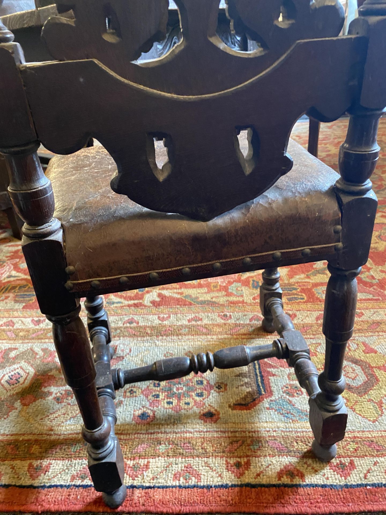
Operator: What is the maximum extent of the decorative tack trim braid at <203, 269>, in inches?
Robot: 14.9 in
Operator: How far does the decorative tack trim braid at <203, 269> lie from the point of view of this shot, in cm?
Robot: 75.1 cm
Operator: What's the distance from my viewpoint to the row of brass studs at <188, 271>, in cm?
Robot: 74.6 cm
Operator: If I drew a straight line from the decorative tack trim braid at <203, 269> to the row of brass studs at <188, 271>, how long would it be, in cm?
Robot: 2.1 cm
